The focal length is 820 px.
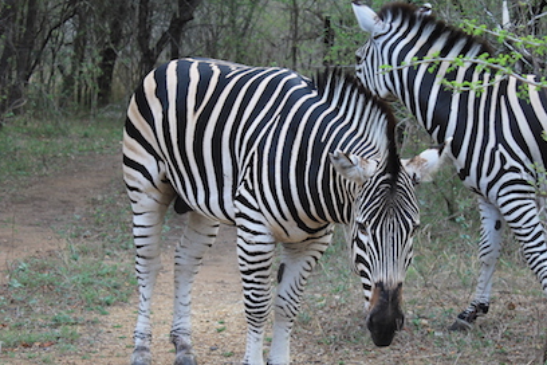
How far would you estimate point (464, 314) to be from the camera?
6.58 meters

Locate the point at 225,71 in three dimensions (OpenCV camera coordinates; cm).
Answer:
(-33, -77, 578)

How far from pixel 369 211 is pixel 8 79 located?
17.9 metres

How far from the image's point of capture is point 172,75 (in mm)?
5841

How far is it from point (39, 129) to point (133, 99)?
13.3m

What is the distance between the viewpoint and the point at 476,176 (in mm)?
6120

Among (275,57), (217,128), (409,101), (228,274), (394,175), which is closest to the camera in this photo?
(394,175)

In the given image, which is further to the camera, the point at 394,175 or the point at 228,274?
the point at 228,274

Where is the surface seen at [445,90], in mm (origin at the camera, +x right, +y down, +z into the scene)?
(1331, -709, 6356)

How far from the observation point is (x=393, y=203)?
14.2 feet

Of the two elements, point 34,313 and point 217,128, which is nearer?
point 217,128

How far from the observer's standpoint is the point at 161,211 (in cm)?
598

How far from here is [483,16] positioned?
883cm

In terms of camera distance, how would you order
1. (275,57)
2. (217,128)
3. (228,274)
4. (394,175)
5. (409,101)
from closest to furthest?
(394,175) → (217,128) → (409,101) → (228,274) → (275,57)

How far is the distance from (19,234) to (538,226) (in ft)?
21.8

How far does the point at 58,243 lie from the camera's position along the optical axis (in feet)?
32.0

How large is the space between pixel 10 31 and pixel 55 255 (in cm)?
1107

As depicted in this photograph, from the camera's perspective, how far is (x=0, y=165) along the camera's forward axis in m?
14.1

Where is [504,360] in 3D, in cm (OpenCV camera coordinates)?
(158, 121, 561)

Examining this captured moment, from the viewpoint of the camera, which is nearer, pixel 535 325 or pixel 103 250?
pixel 535 325

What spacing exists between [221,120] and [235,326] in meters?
2.18

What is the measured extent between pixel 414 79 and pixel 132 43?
1664cm

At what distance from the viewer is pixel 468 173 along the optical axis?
616cm
